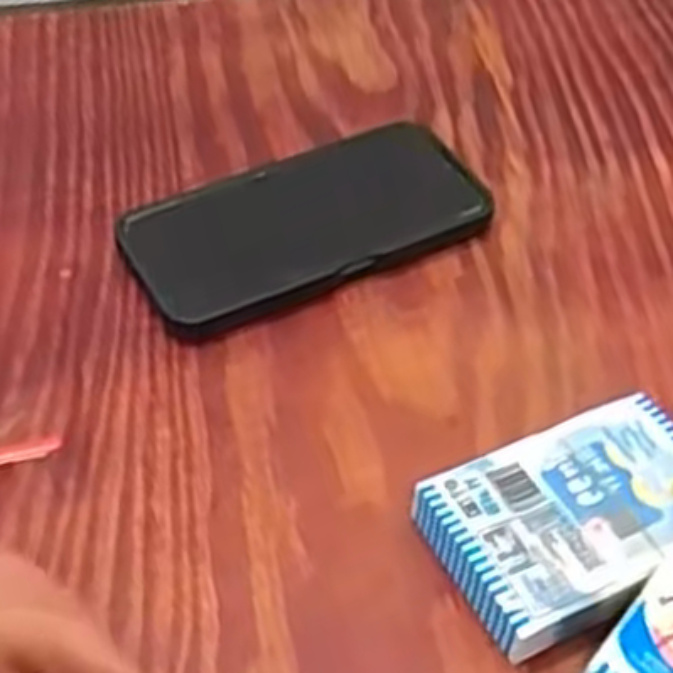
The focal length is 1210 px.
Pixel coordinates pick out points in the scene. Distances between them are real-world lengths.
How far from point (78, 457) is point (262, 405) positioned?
0.256ft

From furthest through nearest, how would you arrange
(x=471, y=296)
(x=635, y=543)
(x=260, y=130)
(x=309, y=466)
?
(x=260, y=130), (x=471, y=296), (x=309, y=466), (x=635, y=543)

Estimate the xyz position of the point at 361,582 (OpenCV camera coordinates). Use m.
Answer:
(0.009, 0.091, 0.446)

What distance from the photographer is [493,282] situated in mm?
556

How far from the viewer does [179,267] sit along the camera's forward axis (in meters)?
0.542

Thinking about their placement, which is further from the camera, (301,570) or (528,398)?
(528,398)

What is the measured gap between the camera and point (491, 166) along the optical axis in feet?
2.011

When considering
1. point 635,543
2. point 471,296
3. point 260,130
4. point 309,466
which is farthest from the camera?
point 260,130

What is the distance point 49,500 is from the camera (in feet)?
1.518

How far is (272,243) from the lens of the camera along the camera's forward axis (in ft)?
1.796

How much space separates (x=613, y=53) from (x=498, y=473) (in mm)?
314

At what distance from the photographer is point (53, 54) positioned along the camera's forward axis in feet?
2.187

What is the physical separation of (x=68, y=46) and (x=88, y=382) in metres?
0.251

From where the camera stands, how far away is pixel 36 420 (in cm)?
48.8

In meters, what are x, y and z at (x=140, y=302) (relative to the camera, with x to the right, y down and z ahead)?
(-0.087, -0.015, 0.536)

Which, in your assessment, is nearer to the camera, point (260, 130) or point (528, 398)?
point (528, 398)

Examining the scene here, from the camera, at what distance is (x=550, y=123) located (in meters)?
0.629

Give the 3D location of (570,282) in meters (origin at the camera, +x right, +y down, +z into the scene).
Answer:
(0.106, -0.025, 0.554)

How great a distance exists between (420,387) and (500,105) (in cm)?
20.3

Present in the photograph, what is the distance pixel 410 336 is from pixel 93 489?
15.3 centimetres

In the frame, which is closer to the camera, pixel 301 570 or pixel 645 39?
pixel 301 570

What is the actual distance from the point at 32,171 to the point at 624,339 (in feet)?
0.973

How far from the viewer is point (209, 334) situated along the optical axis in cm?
52.0
